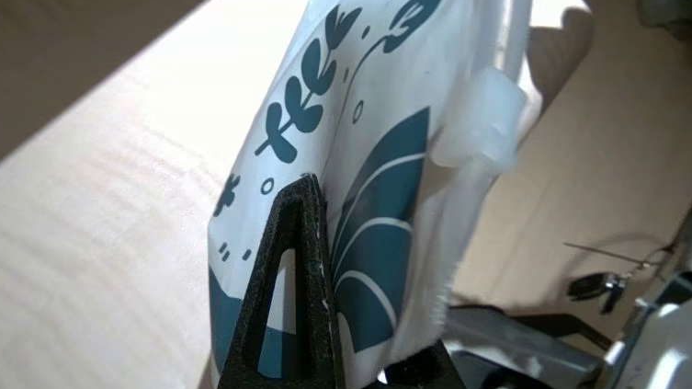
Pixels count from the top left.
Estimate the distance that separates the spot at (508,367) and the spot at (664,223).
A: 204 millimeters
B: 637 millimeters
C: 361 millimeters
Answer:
B: 637 millimeters
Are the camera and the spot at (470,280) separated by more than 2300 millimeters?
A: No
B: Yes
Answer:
A: No
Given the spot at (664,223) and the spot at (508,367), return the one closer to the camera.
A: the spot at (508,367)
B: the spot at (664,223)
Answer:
A: the spot at (508,367)
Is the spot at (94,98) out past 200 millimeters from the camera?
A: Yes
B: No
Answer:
A: Yes
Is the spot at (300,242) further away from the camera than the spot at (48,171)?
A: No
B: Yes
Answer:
A: No
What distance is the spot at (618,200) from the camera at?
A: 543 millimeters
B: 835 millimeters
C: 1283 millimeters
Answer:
C: 1283 millimeters
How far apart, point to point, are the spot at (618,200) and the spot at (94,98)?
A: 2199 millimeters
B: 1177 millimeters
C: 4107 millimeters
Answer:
B: 1177 millimeters
